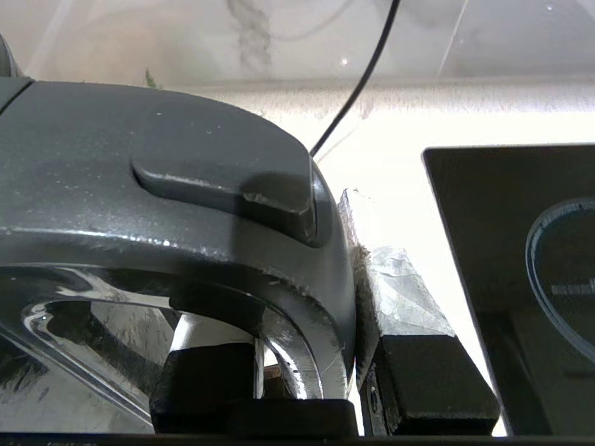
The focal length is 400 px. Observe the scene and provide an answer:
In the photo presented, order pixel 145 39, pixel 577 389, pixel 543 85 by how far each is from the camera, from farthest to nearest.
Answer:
pixel 543 85 → pixel 145 39 → pixel 577 389

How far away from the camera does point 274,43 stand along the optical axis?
43.4 cm

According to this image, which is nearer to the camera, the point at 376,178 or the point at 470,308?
the point at 470,308

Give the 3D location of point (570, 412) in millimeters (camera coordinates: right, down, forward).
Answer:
(213, 149, 330)

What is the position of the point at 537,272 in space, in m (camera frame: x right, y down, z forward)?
(0.226, 0.048, 0.400)

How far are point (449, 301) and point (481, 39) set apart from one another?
283 millimetres

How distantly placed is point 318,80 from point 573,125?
317 mm

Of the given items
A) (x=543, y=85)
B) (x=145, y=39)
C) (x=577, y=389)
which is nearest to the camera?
(x=577, y=389)

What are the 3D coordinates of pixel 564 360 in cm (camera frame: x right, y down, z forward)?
(22.2, 11.5, 35.3)

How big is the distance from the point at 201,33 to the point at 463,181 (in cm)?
32.6

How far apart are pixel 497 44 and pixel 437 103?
8.3cm

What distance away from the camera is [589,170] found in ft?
1.57

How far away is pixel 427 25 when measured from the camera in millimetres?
425

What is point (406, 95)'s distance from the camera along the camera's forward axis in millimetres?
502

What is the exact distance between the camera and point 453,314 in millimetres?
375

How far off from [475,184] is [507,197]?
0.114 ft

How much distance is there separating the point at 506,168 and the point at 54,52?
0.52 metres

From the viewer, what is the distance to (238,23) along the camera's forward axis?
413mm

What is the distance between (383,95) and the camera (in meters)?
0.50

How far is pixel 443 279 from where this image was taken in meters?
0.40

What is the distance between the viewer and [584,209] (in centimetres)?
44.5

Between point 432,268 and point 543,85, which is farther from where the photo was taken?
point 543,85

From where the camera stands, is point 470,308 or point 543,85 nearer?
point 470,308
